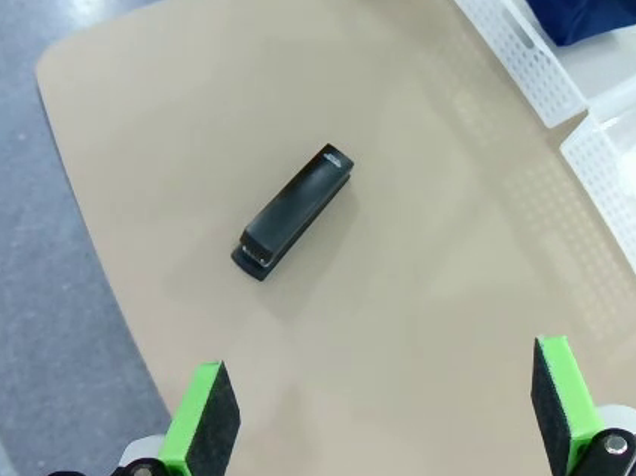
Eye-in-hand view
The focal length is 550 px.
the stapler at x=294, y=213 width, estimated	33 mm
farthest of the stapler at x=294, y=213 and the pouch at x=582, y=9	the pouch
the stapler at x=294, y=213 length	120 mm
